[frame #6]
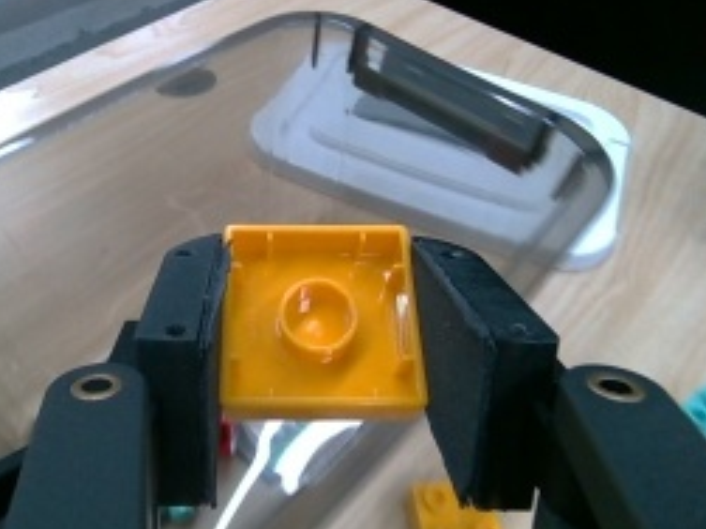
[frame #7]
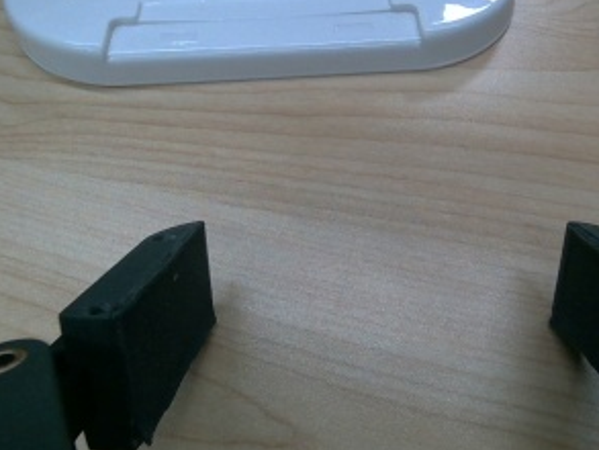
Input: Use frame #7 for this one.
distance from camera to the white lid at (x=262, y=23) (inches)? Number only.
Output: 5.4
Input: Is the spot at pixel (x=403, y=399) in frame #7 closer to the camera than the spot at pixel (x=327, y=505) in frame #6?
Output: Yes
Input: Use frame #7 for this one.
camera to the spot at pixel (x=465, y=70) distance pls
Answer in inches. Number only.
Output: 5.3
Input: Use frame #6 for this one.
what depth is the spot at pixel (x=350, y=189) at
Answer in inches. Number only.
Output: 15.0
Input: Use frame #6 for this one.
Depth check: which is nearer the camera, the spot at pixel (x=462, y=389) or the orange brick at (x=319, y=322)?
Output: spot at pixel (x=462, y=389)
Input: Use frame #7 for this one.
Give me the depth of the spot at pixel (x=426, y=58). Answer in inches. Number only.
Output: 5.2
